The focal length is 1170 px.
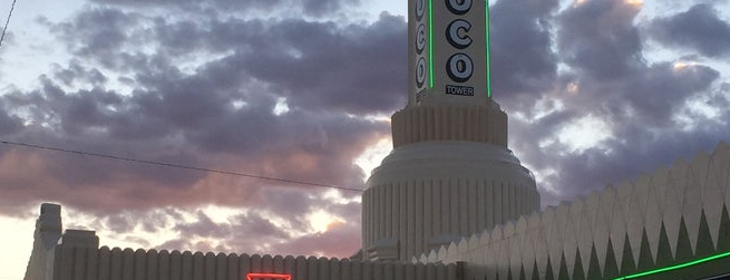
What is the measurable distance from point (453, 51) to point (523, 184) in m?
4.64

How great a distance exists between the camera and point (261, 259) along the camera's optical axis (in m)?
26.1

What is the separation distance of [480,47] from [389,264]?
453 inches

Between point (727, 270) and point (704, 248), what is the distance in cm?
76

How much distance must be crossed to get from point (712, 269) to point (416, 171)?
16.6 metres

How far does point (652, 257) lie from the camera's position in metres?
20.4

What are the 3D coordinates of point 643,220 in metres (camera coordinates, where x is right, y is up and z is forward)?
(4.95, -1.43, 20.78)

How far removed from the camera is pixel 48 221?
91.8 feet

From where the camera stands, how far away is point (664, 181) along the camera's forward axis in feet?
66.4

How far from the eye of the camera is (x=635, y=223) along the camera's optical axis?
2102 centimetres

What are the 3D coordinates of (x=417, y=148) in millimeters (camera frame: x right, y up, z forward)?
(1583, -269, 35293)

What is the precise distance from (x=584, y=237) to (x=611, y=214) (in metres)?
1.04

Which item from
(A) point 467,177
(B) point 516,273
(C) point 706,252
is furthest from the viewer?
(A) point 467,177

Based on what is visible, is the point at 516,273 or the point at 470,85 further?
the point at 470,85

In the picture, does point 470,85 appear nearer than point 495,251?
No

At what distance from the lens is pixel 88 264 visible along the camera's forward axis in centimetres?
2481

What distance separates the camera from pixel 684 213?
1958cm

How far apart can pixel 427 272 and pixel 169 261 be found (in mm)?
6103

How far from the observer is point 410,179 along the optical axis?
1367 inches

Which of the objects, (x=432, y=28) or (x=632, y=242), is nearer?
(x=632, y=242)

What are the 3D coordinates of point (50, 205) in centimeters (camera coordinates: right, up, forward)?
(-773, -162, 2868)

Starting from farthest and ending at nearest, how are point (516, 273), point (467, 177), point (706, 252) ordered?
point (467, 177) → point (516, 273) → point (706, 252)

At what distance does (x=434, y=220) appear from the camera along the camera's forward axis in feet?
113
